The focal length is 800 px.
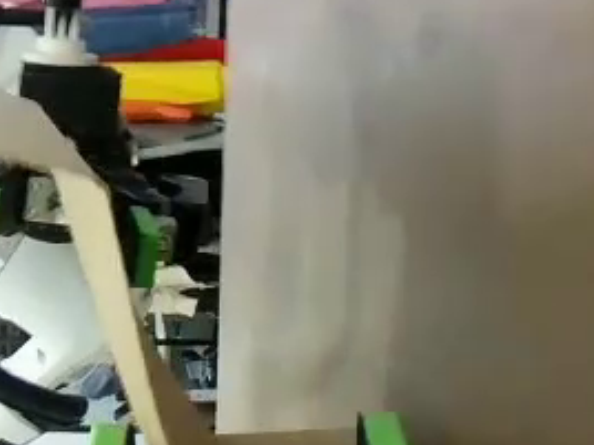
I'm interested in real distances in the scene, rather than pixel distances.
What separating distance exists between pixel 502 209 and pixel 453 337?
65mm

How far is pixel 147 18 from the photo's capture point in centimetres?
167.8

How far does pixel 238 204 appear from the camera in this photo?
2.595 feet

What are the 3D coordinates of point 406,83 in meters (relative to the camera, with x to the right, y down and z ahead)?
(0.052, -0.065, 0.371)

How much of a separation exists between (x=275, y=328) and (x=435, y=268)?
0.303 meters

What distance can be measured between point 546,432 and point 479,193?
9.5 centimetres

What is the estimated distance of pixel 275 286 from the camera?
2.066 feet

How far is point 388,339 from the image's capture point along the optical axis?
39.4 cm

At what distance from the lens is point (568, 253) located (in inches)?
9.58

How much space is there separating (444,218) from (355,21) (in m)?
0.156

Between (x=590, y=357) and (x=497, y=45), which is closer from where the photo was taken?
(x=590, y=357)

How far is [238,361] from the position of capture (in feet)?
2.552

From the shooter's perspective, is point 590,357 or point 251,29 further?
point 251,29

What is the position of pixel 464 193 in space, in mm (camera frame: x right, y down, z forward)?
(66, -11, 315)

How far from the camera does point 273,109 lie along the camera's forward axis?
2.084ft

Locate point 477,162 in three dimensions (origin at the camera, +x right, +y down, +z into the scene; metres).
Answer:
(0.070, -0.023, 0.304)

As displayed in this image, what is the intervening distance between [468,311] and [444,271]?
28 mm

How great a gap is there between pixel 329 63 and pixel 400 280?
0.171 m

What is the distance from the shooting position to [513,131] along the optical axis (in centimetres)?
27.6

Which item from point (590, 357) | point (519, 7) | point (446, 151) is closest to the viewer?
point (590, 357)

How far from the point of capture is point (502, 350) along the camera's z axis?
0.282 metres

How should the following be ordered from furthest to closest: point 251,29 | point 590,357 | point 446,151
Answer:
point 251,29, point 446,151, point 590,357

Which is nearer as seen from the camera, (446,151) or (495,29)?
(495,29)
